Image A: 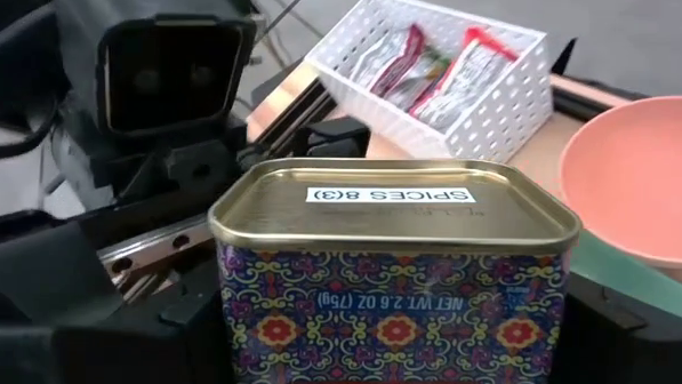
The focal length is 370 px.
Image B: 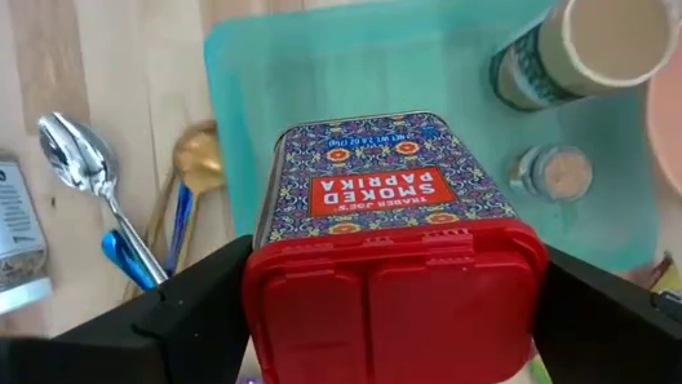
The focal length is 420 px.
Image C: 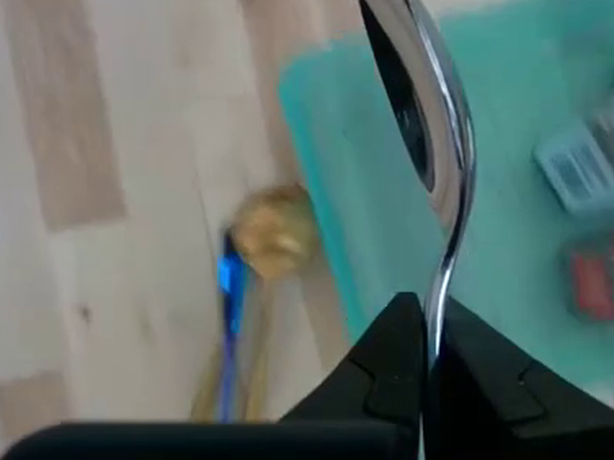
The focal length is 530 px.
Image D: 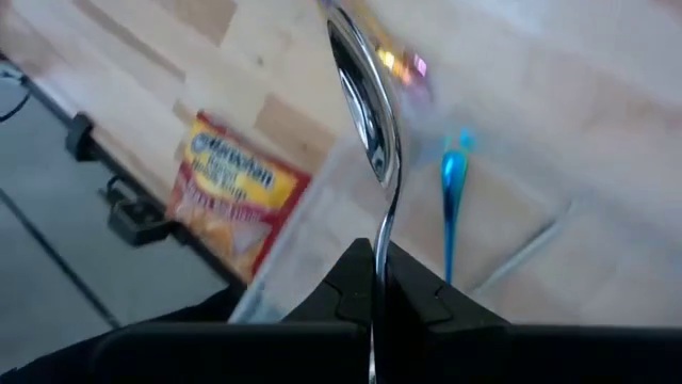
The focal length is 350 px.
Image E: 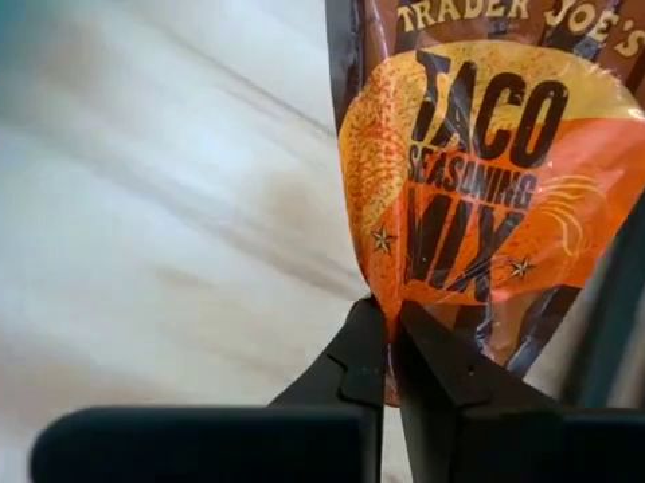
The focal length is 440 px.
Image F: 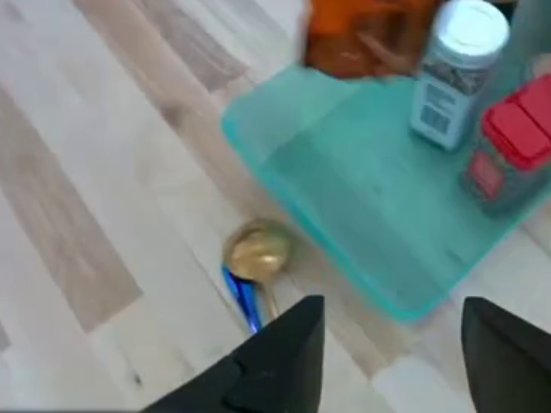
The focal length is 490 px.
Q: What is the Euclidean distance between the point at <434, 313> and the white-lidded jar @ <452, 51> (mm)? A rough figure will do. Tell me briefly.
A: It's about 173 millimeters.
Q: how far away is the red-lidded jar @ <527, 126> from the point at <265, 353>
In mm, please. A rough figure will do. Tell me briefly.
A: Looks like 265 millimeters.
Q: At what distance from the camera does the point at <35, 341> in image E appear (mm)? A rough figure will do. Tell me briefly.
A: Depth: 186 millimeters.
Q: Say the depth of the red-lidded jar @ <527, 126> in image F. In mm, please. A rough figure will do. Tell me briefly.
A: About 279 millimeters.
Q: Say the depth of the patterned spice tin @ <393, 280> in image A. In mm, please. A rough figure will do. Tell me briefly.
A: It's roughly 63 millimeters from the lens.
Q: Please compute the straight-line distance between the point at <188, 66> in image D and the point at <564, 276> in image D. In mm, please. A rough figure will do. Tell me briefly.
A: I'd say 393 millimeters.
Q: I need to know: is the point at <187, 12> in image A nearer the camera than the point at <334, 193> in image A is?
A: no
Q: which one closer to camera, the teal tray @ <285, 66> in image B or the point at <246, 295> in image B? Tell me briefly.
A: Looks like the point at <246, 295> in image B.
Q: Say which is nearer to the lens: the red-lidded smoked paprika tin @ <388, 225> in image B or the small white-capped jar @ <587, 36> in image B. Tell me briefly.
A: Should be the red-lidded smoked paprika tin.
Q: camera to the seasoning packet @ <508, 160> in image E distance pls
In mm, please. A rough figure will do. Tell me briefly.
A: The depth is 96 millimeters.
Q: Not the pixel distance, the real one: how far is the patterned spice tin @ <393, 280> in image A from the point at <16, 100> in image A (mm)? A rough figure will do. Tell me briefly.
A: About 175 millimeters, straight-line.
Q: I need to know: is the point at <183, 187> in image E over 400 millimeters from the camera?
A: no
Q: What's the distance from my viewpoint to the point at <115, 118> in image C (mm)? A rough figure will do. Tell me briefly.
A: 324 millimeters or so.
